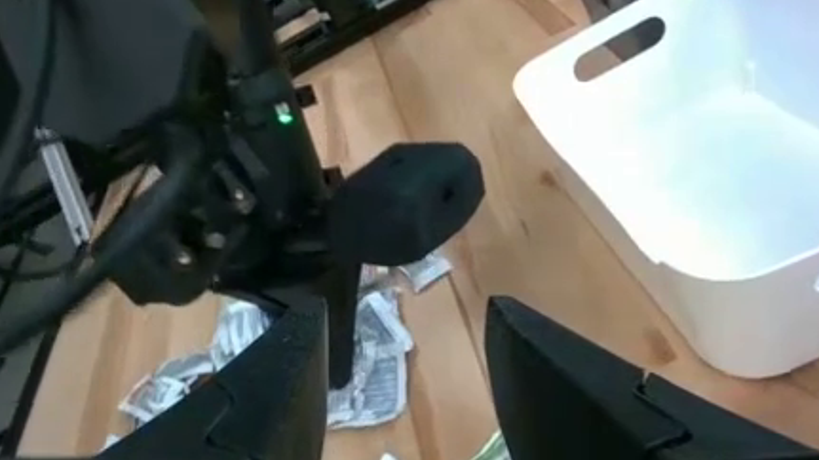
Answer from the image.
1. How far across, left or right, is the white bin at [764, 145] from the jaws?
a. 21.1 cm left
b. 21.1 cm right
b. 21.1 cm right
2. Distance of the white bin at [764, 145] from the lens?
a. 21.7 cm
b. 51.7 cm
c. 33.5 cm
c. 33.5 cm
